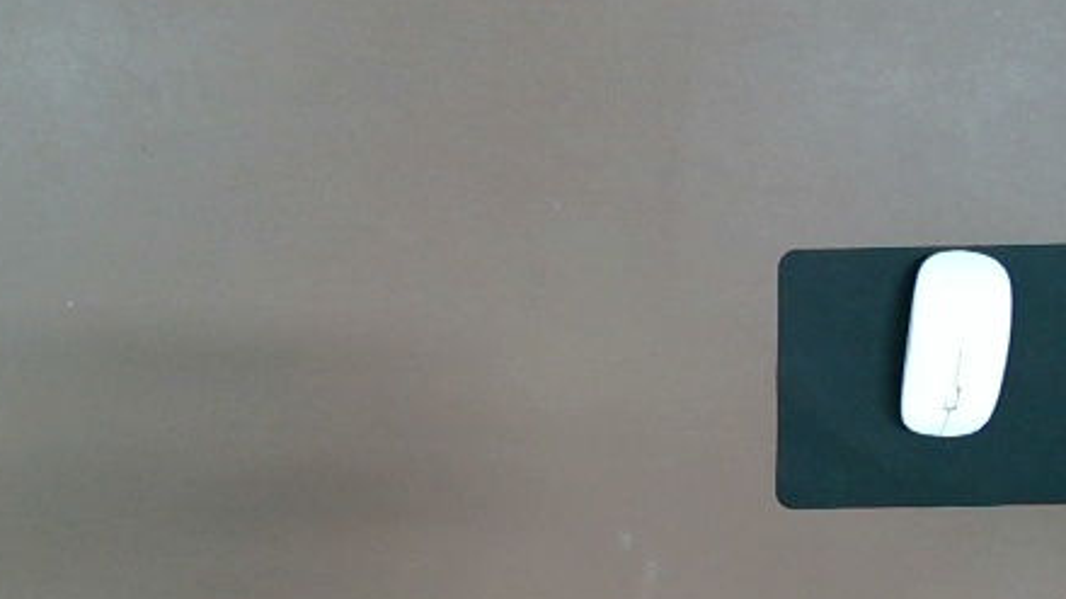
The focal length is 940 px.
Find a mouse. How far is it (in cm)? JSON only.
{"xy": [960, 314], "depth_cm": 54.9}
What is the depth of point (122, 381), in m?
0.586
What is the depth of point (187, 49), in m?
0.549
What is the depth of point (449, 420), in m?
0.584
